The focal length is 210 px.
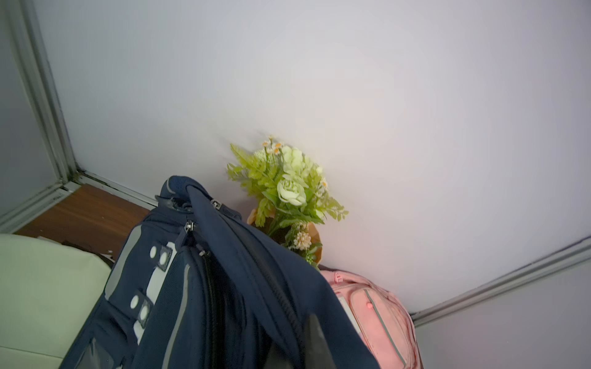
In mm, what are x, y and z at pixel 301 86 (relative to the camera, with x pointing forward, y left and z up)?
(347, -10, 158)

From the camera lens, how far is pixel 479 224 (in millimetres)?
468

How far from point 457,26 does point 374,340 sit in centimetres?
67.9

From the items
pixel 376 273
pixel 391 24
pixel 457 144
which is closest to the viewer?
pixel 391 24

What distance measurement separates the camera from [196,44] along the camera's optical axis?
1.103 feet

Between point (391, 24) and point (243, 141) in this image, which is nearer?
point (391, 24)

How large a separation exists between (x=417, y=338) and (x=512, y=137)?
665 millimetres

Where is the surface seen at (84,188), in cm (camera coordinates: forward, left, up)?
(54.5, 55.6, -0.4)

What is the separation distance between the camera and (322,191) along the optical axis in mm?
413

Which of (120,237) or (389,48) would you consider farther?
(120,237)

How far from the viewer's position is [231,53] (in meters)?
0.336

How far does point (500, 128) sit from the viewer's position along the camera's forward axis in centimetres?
34.1

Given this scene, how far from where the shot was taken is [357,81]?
1.081 ft

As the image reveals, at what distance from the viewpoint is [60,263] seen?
1.140 feet

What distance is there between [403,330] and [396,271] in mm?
196

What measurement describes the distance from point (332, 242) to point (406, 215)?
7.99 inches

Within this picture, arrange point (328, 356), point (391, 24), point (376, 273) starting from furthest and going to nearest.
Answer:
point (376, 273)
point (391, 24)
point (328, 356)

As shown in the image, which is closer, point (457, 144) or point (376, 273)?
point (457, 144)

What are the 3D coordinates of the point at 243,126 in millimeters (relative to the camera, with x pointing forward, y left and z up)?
(408, 103, 113)

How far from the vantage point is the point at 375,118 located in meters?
0.360

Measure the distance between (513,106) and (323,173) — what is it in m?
0.317

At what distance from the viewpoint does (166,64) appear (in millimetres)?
361

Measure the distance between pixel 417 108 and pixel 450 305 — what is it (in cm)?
63.9
